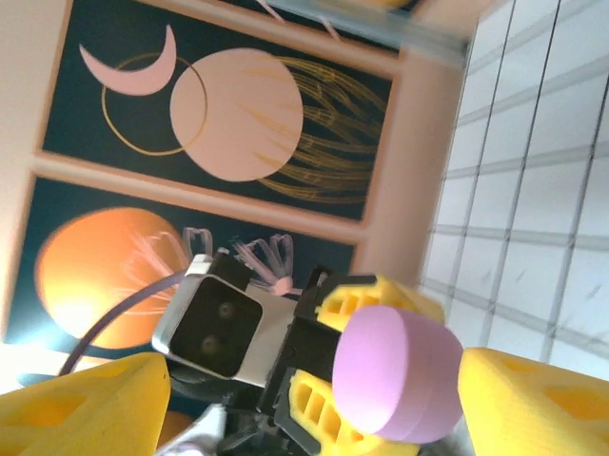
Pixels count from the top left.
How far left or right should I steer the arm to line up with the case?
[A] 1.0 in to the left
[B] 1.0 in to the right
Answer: B
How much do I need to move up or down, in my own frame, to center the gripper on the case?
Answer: 0.4 in down
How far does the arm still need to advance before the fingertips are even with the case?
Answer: 0.4 in
